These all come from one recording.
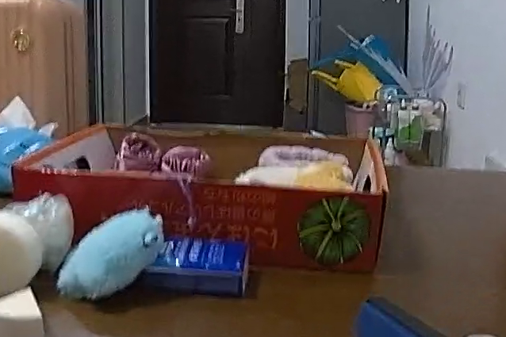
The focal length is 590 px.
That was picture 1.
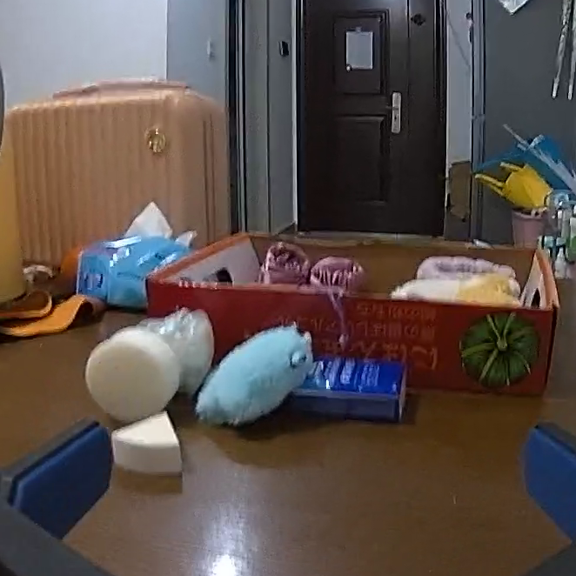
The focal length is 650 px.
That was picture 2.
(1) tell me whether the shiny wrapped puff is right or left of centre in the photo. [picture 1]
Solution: Left
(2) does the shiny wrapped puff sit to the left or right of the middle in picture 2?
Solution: Left
